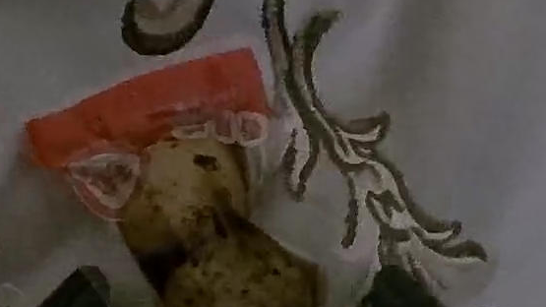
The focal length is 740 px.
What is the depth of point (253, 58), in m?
0.176
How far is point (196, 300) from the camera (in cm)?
14.0
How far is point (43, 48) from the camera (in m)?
0.183
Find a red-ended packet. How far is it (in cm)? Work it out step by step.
Position in the image: (97, 143)
Endpoints: (65, 174), (264, 89)
Size in pixels = √((264 − 65)² + (174 − 89)²) = 216 px
Real size ≈ 5.1 cm
Depth = focal length × real size ÷ size in pixels = 740 × 5.1 ÷ 216 = 17.5 cm
